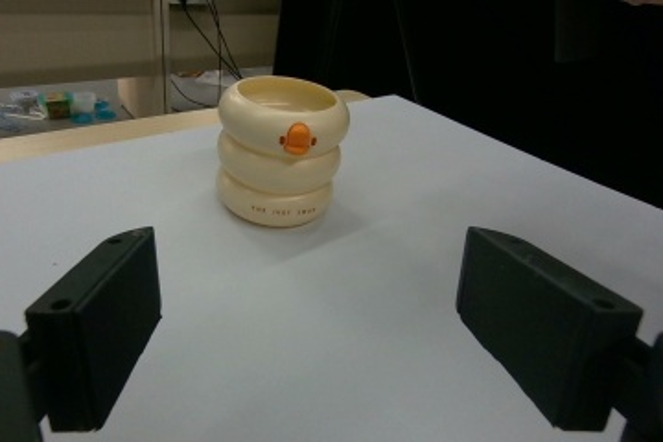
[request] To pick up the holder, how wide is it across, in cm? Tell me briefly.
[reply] The true width of the holder is 10 centimeters.
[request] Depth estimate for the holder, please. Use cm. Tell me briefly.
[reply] Relative to the camera, the holder sits at a depth of 28 centimeters.
